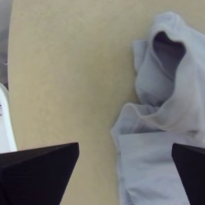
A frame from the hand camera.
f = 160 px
**Question:** Estimate the true distance between the point at <73, 77> and the point at <41, 174>.
**Answer:** My estimate is 0.157 m.

**Question:** Could you estimate how far the white basket near <8, 122> is from the camera?
**Answer:** Roughly 0.234 m.

**Question:** Check which of the point at <117, 179> and the point at <41, 174> is farther from the camera.
**Answer:** The point at <117, 179> is the more distant one.

**Question:** The white basket near <8, 122> to the point at <11, 94>, how far?
**Answer:** Looks like 0.046 m.

**Question:** closer to camera: the point at <73, 77> or the point at <200, 155>?
**Answer:** The point at <200, 155>.

**Question:** Could you estimate how far the point at <79, 165> is from the camera?
**Answer:** Around 0.209 m.

**Question:** At what distance from the camera does the point at <8, 19> appear?
**Answer:** Close to 0.393 m.

